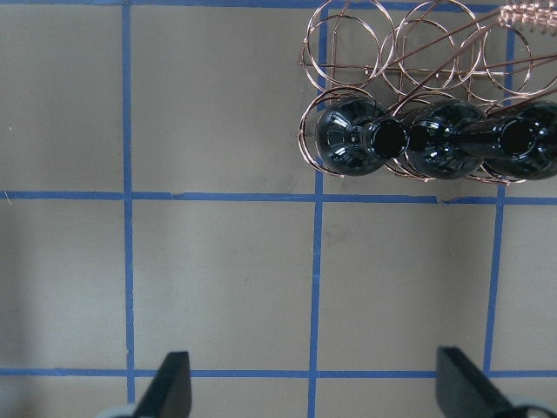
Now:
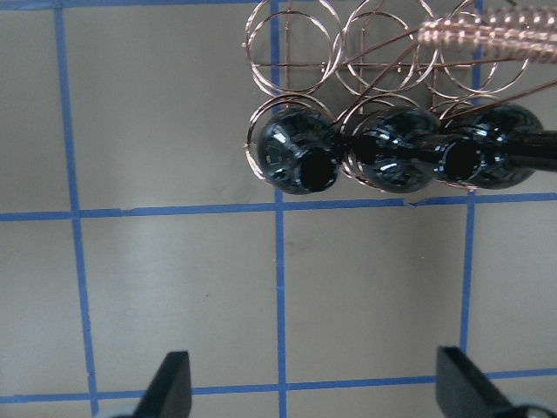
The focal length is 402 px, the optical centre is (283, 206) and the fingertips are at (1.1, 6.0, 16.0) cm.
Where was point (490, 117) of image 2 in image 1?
[530, 113]
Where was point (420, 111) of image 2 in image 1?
[467, 104]
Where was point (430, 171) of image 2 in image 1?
[484, 152]
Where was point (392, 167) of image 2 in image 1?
[441, 154]
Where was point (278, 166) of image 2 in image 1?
[340, 146]
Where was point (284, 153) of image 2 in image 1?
[347, 134]
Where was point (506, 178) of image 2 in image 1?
[544, 169]
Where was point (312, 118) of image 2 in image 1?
[370, 105]
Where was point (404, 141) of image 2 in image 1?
[455, 129]
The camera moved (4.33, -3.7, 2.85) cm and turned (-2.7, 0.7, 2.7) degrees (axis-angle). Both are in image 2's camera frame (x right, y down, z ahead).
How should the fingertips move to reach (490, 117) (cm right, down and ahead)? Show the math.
Same point in image 1: (530, 113)
Lens distortion: small
Corrected for the turn = (530, 113) rotated by (2.7, -0.7, -2.7) degrees = (521, 82)
Disparity in y = 82 - 117 = -35 px
Pixels from centre = 82 - 206 = -124 px
Depth = (focal length · move down - pixels from centre · move ahead) / disparity = (402 · (-3.7) - (-124) · 2.85) / (-35) = (-1487.4 - (-353.4)) / (-35) = -1134 / (-35) = 32.4 cm
Right of the camera = (x - centre x) · depth / focal length = (490 - 283) · 32.4 / 402 = 16.7 cm
Down from the camera = (y - centre y) · depth / focal length = (117 - 206) · 32.4 / 402 = -7.2 cm
Offset = (right, down, depth) - fingertips = (16.7, -7.2, 32.4) - (1.1, 6.0, 16.0) = (15.6, -13.2, 16.4) cm
Would closing now pinch that exact spot? no
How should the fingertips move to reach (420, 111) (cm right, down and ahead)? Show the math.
Same point in image 1: (467, 104)
Lens distortion: small
Corrected for the turn = (467, 104) rotated by (2.7, -0.7, -2.7) degrees = (458, 76)
Disparity in x = 458 - 420 = 38 px
Pixels from centre = 458 - 283 = 175 px
Depth = (focal length · move right - pixels from centre · move ahead) / disparity = (402 · 4.33 - 175 · 2.85) / 38 = (1740.66 - 498.75) / 38 = 1241.91 / 38 = 32.7 cm
Right of the camera = (x - centre x) · depth / focal length = (420 - 283) · 32.7 / 402 = 11.1 cm
Down from the camera = (y - centre y) · depth / focal length = (111 - 206) · 32.7 / 402 = -7.7 cm
Offset = (right, down, depth) - fingertips = (11.1, -7.7, 32.7) - (1.1, 6.0, 16.0) = (10.0, -13.7, 16.7) cm
Would closing now pinch that exact spot? no
